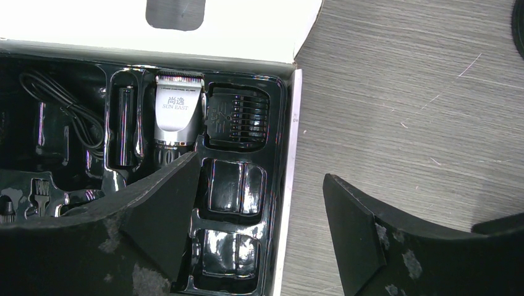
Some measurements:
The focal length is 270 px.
Output the position of the lid minus the position of the fingertips, along camera axes x right, y down, z forward, in cm.

(-0.7, -10.3, 4.4)

Please provide the camera-relative position of the clipper as an (x, y, z) triple in cm, using the convention x right, y down, z forward.

(-6.8, -3.9, 22.0)

